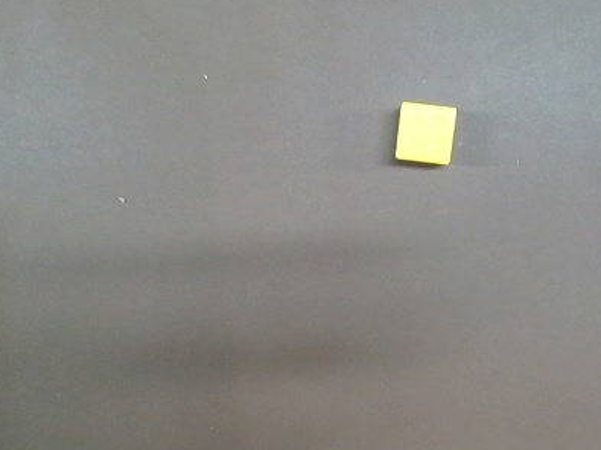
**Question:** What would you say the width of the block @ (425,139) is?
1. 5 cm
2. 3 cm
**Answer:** 1

